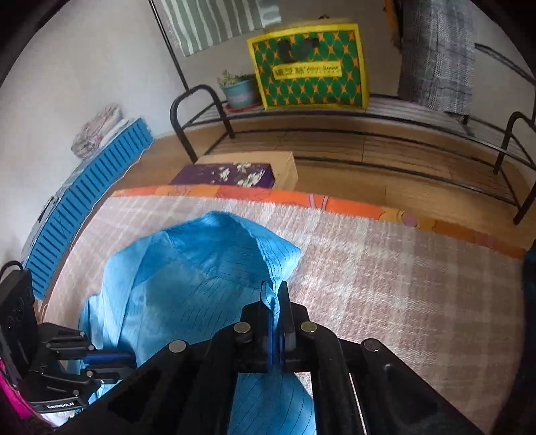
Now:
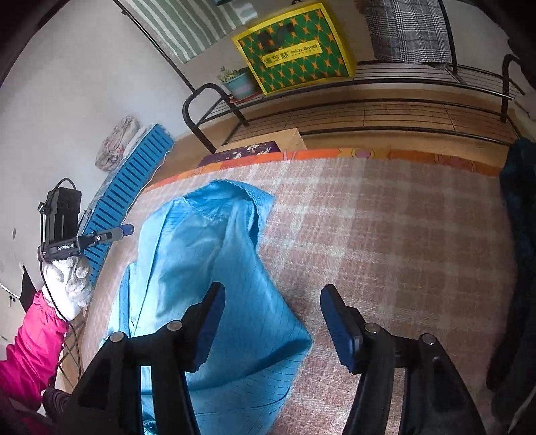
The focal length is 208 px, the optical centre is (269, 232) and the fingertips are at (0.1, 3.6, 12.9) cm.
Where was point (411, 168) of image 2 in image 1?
[456, 247]
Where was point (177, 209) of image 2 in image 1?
[157, 249]
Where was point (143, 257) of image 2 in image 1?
[111, 303]
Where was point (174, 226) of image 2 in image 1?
[152, 272]
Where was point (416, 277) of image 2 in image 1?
[459, 372]
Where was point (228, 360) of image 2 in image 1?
out of view
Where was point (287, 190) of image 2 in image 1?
[321, 256]
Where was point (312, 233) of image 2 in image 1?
[359, 326]
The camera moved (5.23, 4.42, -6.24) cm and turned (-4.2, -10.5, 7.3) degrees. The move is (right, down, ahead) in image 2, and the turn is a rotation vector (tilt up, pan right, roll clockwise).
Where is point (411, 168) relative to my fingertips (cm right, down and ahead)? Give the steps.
Same point in image 1: (456, 247)
Lens distortion: too large to triangulate
Depth by eye ≈ 15.5 cm
Right of the camera ≈ 13.3 cm
Down from the camera ≈ -6.1 cm
Offset = (right, down, depth) − fingertips = (13.3, -6.1, 15.5) − (0.1, 3.6, 12.9) = (13.2, -9.7, 2.6) cm
If I closed now, would that point be between the fingertips? no
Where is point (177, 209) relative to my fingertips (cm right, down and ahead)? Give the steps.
Same point in image 1: (157, 249)
Lens distortion: too large to triangulate
Depth by eye ≈ 25.4 cm
Right of the camera ≈ -12.2 cm
Down from the camera ≈ -3.1 cm
Offset = (right, down, depth) − fingertips = (-12.2, -3.1, 25.4) − (0.1, 3.6, 12.9) = (-12.3, -6.7, 12.5) cm
If I closed now, would that point be between the fingertips? no
